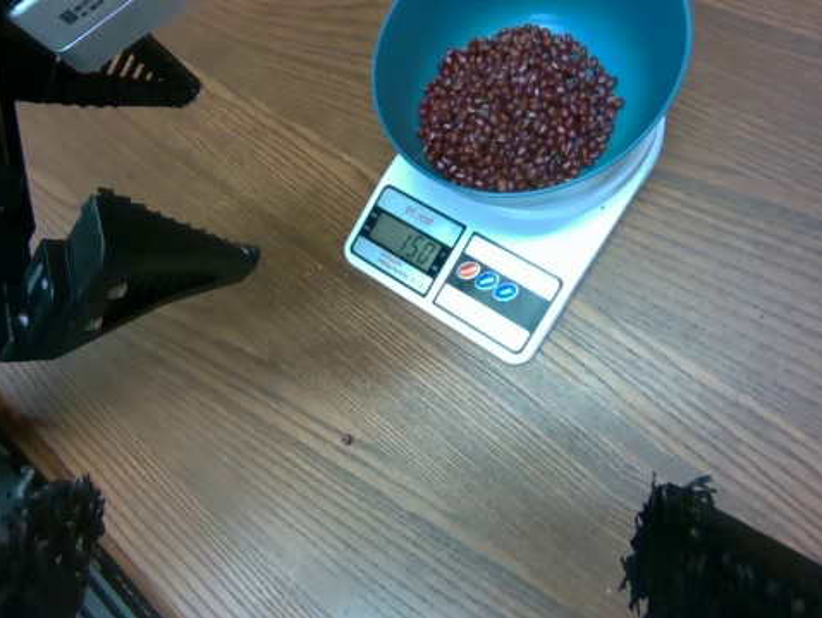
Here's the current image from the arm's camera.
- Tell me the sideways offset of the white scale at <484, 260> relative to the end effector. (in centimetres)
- Roughly 7.1 centimetres right.
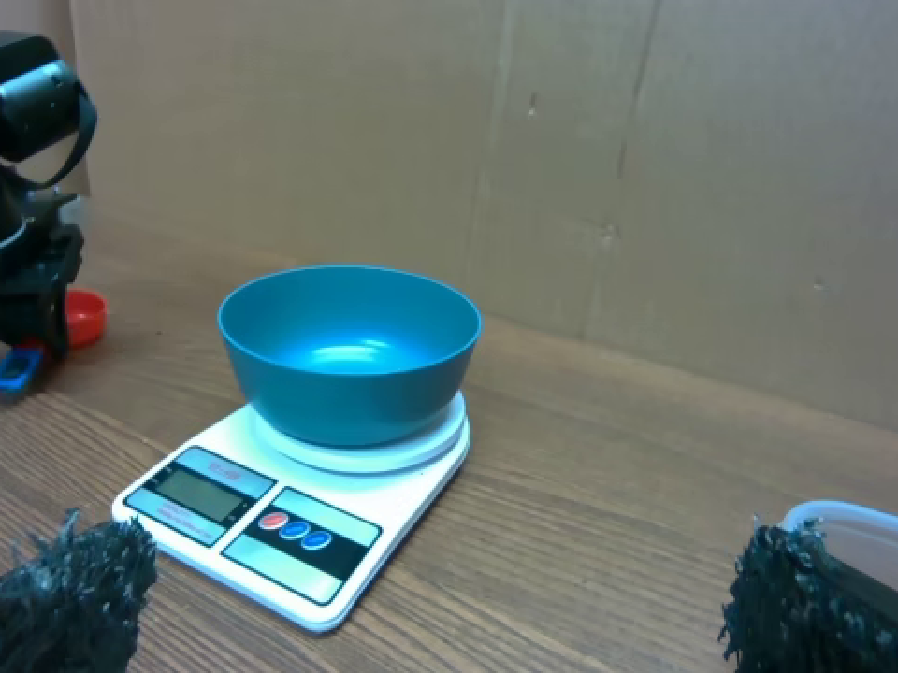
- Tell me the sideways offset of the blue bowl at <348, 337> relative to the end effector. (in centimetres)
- Roughly 8.0 centimetres left.
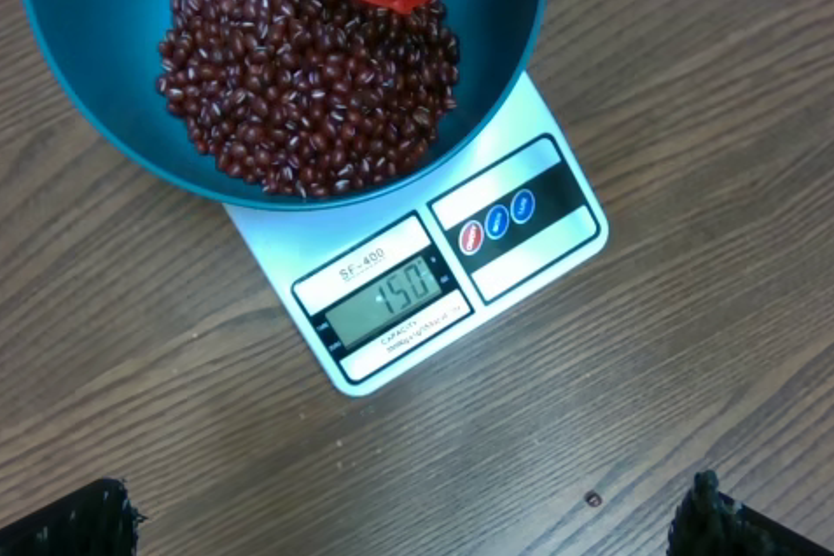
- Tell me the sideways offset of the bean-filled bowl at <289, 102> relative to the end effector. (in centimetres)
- Roughly 4.7 centimetres left.
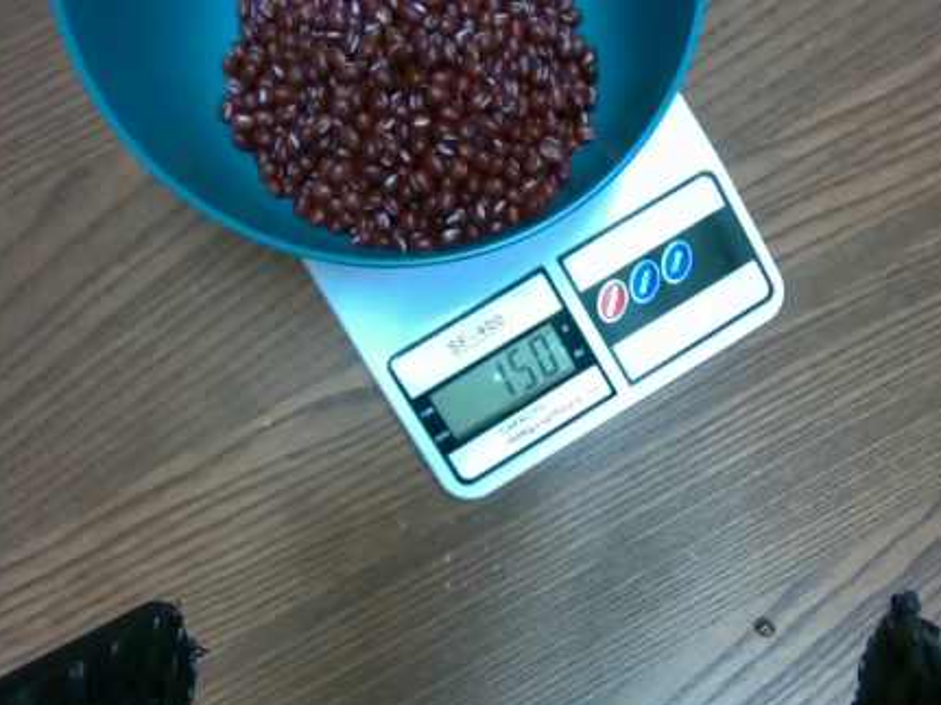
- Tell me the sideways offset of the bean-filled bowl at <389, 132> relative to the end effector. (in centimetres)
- Roughly 4.6 centimetres left.
